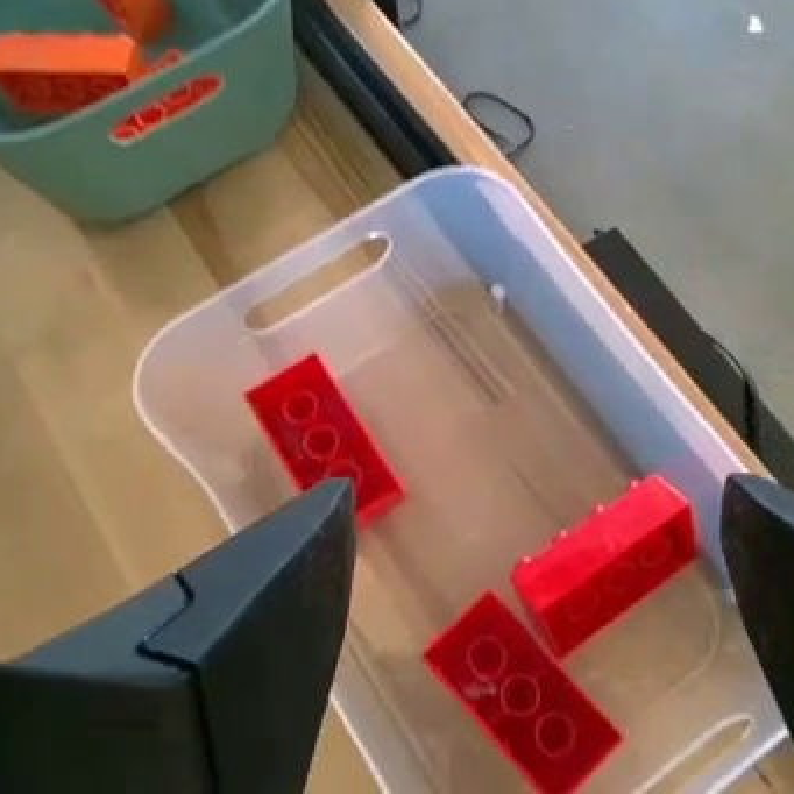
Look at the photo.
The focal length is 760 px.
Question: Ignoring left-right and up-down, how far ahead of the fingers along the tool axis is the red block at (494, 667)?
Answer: about 104 mm

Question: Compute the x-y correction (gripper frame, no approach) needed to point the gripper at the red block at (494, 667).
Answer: 4 mm to the left; 121 mm down

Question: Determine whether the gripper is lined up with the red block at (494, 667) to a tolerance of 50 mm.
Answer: no

